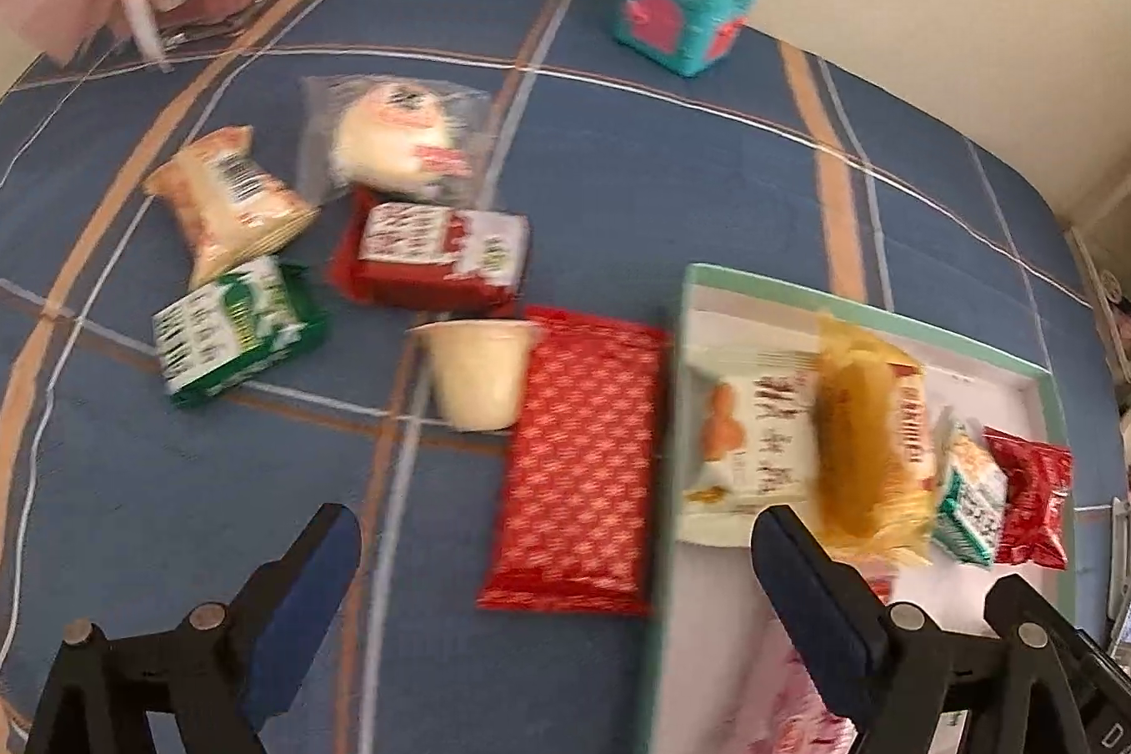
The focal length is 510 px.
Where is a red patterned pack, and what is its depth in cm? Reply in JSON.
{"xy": [581, 454], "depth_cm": 18.5}
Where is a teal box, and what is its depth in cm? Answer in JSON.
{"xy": [685, 5], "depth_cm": 25.7}
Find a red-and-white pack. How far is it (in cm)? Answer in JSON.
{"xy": [429, 253], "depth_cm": 19.5}
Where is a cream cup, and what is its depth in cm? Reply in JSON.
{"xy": [477, 371], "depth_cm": 17.4}
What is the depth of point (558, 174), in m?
0.246
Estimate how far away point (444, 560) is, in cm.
17.2
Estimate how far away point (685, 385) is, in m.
0.195
